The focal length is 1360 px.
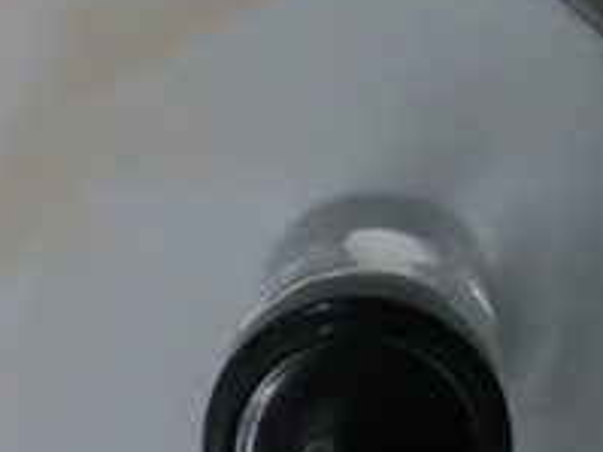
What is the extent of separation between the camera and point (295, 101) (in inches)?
15.12

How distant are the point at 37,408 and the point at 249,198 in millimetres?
89

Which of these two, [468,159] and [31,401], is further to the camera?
[31,401]

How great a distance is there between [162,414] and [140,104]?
0.300ft

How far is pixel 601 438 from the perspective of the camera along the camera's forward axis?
1.300ft

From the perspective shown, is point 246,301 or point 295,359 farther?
point 246,301

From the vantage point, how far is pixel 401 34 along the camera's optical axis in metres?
0.377

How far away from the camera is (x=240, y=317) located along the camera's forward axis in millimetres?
399

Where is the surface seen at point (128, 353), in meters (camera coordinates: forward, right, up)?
(0.404, -0.050, -0.037)

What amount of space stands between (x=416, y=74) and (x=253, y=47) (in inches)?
1.83

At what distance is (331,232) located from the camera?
0.385m

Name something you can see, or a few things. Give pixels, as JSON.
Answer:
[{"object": "lid", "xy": [356, 417]}]

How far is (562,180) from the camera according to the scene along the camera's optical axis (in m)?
0.382

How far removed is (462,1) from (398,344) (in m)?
0.147

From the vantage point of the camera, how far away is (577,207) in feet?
1.256

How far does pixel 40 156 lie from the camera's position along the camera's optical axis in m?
0.394

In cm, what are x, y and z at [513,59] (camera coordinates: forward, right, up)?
(37.6, 5.9, 4.6)

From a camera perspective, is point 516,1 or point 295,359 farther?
point 516,1
